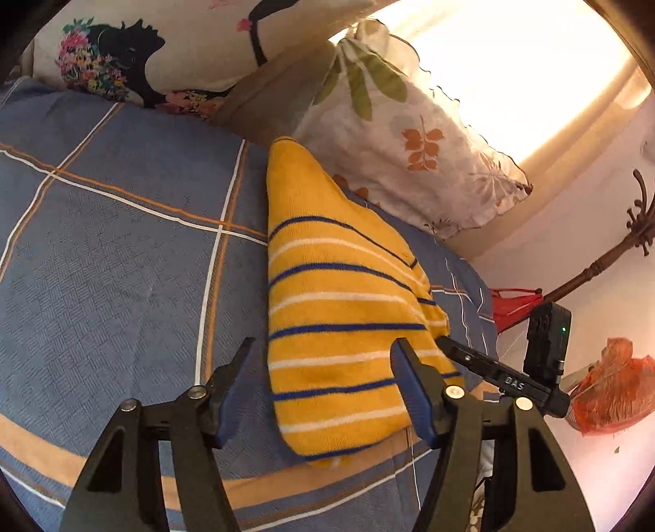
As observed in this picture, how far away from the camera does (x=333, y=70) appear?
23.2cm

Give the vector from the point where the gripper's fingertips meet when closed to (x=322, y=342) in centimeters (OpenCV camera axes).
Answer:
(-0.2, 0.9, 2.7)

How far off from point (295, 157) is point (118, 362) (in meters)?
0.24

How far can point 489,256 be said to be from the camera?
26.94 inches

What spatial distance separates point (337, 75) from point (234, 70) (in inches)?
4.87

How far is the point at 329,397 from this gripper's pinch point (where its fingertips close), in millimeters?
41

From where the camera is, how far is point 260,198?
255 millimetres

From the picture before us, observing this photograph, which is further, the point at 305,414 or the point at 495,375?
the point at 495,375

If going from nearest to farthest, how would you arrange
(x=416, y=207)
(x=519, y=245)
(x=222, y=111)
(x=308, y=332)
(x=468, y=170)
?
(x=308, y=332)
(x=222, y=111)
(x=468, y=170)
(x=416, y=207)
(x=519, y=245)

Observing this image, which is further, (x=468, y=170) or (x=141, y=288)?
(x=468, y=170)

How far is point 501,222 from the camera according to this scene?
1.756ft

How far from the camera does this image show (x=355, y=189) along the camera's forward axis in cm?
39.6

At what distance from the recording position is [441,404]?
0.07 metres

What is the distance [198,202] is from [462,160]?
0.38 meters

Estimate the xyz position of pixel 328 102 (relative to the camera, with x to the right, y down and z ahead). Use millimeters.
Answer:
(4, -222, 268)

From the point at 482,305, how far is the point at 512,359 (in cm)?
44.4

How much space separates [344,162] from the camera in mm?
349

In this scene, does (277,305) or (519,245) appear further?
(519,245)

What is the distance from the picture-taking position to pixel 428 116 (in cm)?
26.8

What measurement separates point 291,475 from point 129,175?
0.28 meters

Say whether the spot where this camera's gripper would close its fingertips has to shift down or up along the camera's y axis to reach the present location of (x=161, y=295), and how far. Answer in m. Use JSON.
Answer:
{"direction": "up", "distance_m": 0.021}

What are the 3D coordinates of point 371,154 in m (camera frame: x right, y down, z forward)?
(0.066, -0.175, 0.329)

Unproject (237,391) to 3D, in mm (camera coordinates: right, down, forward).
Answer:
(-33, 43, 82)

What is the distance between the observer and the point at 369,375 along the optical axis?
0.512ft

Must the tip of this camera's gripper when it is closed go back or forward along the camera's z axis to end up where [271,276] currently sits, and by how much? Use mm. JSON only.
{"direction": "forward", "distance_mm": 59}

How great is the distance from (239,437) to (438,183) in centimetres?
42.5

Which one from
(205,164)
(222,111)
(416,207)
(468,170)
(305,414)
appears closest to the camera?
(305,414)
